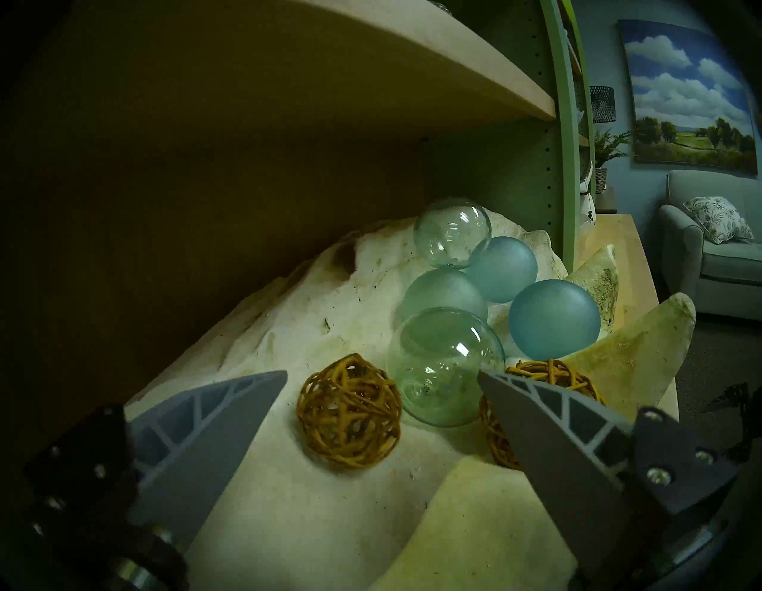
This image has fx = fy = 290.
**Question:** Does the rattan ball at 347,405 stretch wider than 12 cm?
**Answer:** no

